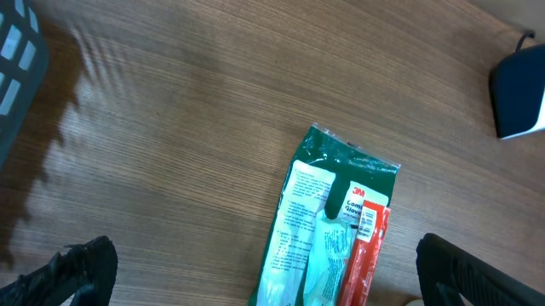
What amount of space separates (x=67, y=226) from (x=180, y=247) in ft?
0.333

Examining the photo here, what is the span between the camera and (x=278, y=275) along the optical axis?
282 mm

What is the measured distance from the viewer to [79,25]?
263 millimetres

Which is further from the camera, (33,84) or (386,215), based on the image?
(386,215)

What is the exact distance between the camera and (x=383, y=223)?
0.928ft

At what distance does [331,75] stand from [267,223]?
19.1 cm

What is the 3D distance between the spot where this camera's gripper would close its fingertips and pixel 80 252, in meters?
0.056

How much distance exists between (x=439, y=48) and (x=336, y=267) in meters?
0.332

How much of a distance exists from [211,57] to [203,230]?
0.183 metres

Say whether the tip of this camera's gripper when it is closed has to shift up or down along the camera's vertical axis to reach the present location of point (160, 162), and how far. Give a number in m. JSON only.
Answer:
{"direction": "up", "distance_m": 0.025}

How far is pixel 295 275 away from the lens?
28.9 cm

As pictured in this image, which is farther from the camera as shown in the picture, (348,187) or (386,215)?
(348,187)

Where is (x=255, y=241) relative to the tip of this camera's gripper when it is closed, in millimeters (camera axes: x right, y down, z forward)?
(-19, 61, 201)

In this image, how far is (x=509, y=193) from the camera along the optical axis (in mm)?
406

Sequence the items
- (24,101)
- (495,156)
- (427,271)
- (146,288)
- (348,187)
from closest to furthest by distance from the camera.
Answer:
(427,271)
(24,101)
(146,288)
(348,187)
(495,156)

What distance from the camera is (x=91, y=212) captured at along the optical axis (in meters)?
0.255

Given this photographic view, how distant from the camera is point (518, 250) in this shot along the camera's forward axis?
0.403 meters

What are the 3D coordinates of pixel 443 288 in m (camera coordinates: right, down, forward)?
(0.049, 0.039, 0.078)

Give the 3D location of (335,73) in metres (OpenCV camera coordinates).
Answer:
(0.076, -0.098, 0.337)

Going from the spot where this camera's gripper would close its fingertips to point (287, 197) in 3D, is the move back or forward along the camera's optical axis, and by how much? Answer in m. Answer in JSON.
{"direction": "forward", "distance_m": 0.201}

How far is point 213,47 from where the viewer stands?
29.7 centimetres

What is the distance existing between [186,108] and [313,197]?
165mm

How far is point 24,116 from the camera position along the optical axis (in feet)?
0.793

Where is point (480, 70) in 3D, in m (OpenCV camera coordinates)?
(0.306, -0.123, 0.403)

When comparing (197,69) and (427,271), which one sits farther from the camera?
(197,69)

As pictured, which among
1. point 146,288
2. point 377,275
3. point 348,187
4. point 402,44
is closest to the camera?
point 146,288

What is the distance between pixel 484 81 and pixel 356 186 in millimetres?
275
